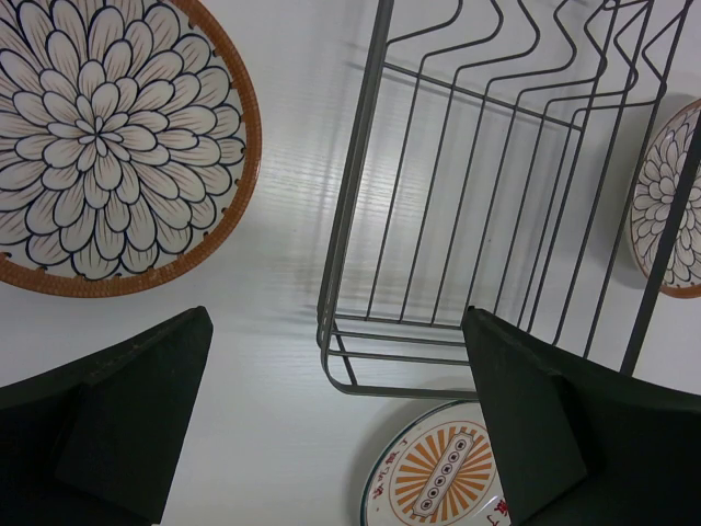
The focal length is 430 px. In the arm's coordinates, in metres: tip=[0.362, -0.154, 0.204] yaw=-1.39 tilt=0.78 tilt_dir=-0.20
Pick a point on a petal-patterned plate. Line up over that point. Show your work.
Petal-patterned plate: pixel (129, 121)
Spot straight below the gripper: (259, 250)
Offset right in the image ~ -0.082 m
Offset up in the image ~ 0.091 m
Image right, in the arm's axes = (cos(yaw), sin(yaw)) = (cos(-1.39), sin(-1.39)) = (0.180, -0.984)
Image up, in the arm's axes = (-sin(yaw), cos(yaw)) = (0.984, 0.180)
Move = offset right * image right + offset up * image up = -0.082 * (0.180, -0.984) + 0.091 * (0.984, 0.180) = (0.075, 0.097) m
Target = tip + move = (0.362, -0.154) + (0.075, 0.097) = (0.437, -0.057) m
Length of the move = sqrt(0.075**2 + 0.097**2) = 0.123 m
Lined up before the move (within 0.02 m)? 0.123 >= 0.02, so no
